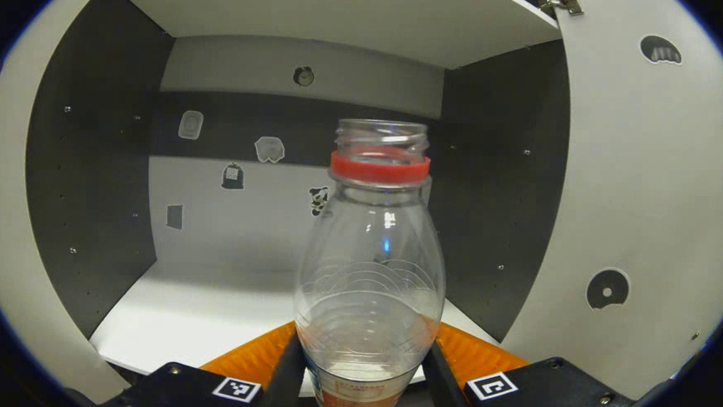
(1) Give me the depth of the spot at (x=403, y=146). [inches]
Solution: 3.0 in
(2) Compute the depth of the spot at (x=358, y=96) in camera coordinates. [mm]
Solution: 398 mm
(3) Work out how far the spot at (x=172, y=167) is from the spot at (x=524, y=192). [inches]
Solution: 19.6 in
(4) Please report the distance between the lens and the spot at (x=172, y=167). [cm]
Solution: 34.1 cm
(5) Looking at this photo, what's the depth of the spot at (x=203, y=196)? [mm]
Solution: 370 mm
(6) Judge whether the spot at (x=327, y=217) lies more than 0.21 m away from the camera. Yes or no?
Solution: no
